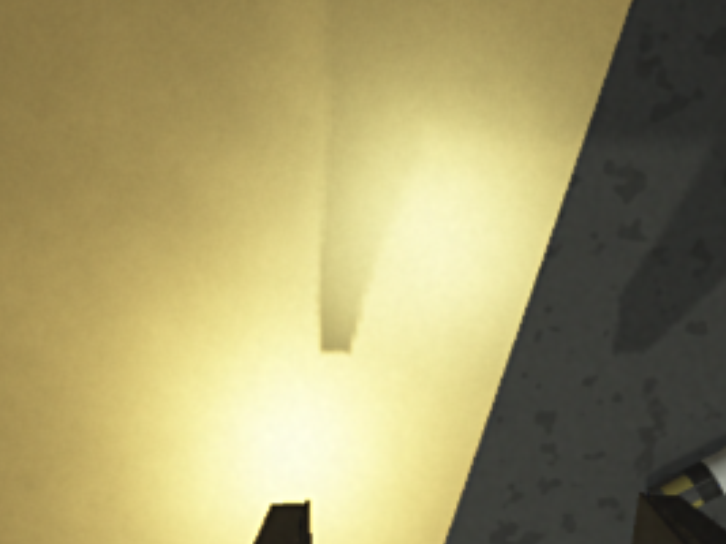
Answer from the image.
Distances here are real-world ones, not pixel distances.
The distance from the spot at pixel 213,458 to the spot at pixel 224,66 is 103 millimeters.
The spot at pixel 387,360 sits 172 millimeters from the camera.
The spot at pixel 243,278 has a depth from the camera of 168 millimeters.
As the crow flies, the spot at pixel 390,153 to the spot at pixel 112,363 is 92 millimeters.
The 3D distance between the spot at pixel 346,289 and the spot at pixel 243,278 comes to 27 millimeters.
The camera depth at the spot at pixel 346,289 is 169 millimeters.
